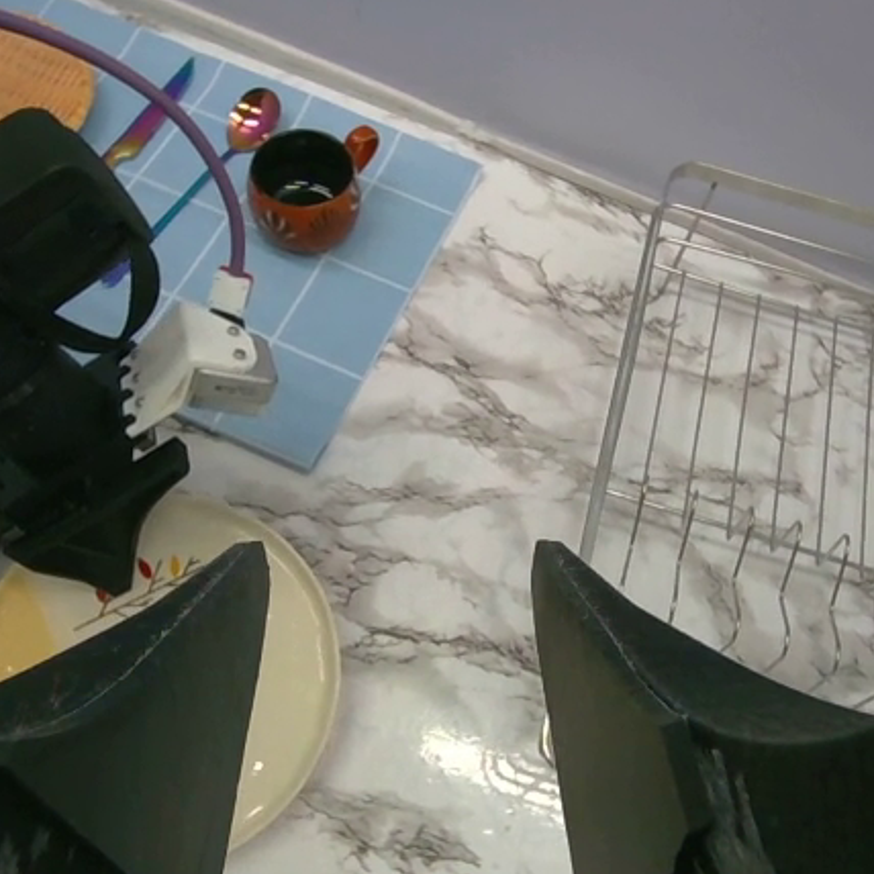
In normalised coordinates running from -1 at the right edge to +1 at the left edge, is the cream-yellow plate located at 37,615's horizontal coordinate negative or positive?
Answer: Positive
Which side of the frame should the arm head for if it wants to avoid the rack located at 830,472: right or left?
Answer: Left
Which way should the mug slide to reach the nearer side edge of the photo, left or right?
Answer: Left
